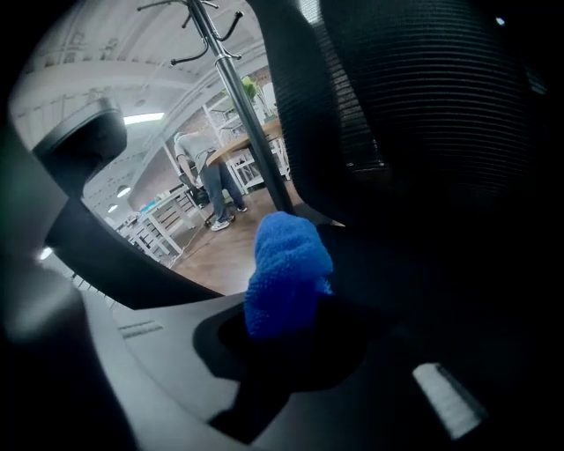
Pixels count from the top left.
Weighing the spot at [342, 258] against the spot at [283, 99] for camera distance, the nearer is the spot at [283, 99].
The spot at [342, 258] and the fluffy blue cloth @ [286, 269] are 85 millimetres apart.
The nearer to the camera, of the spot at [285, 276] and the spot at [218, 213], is the spot at [285, 276].
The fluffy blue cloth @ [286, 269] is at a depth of 66 millimetres.
